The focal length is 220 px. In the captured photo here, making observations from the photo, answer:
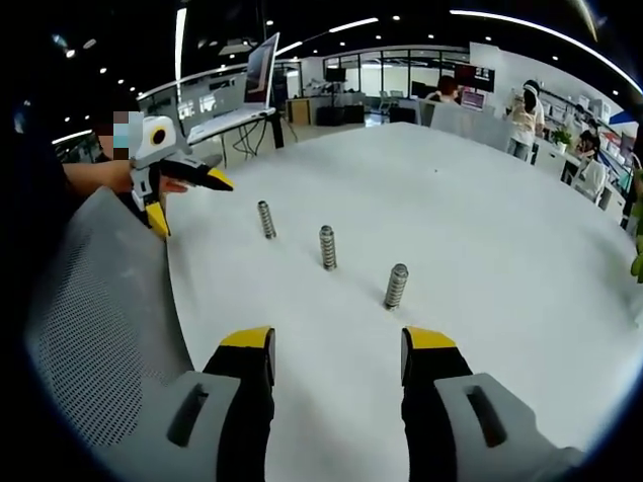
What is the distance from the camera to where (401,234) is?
11.80 inches

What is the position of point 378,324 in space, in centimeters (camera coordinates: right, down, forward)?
(5.6, 8.3, 19.6)

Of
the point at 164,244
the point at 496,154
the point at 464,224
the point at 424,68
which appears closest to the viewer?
the point at 464,224

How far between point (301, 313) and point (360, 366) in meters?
0.083

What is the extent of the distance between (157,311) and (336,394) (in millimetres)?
251

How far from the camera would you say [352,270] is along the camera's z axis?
256 millimetres

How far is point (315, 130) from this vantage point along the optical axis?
4.212 meters

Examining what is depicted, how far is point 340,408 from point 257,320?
0.124m

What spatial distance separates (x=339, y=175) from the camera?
0.480 m

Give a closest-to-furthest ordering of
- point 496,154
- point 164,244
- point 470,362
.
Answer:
point 470,362
point 164,244
point 496,154

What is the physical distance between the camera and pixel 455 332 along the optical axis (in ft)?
0.565

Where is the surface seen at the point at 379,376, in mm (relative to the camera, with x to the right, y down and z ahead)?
(49, 118, 155)

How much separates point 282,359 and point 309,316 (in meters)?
0.055

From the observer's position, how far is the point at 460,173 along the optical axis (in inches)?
18.66

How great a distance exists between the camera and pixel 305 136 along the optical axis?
12.255 ft

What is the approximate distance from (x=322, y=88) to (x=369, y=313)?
5.871m

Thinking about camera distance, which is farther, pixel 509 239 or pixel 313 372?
pixel 509 239

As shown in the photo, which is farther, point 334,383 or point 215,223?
point 215,223

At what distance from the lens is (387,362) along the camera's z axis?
0.165m

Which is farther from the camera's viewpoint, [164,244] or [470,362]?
[164,244]

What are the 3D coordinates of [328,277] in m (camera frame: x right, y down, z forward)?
(0.008, 0.044, 0.251)

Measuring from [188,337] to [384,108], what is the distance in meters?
5.722

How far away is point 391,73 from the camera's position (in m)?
4.084
